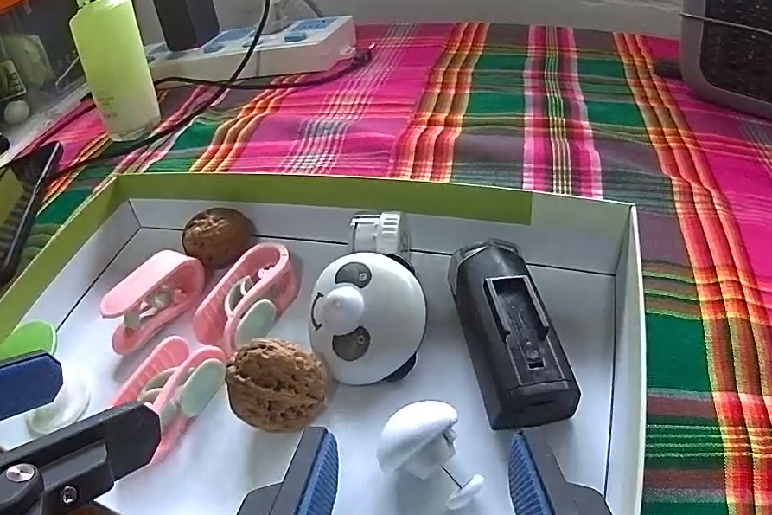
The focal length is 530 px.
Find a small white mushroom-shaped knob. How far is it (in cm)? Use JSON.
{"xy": [419, 434], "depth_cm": 13.5}
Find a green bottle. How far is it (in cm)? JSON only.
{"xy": [107, 35], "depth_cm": 29.0}
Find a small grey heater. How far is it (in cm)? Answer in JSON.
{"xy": [765, 8], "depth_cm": 23.9}
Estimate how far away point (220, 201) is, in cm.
22.4
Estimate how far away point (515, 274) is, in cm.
17.5
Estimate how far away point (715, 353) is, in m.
0.170
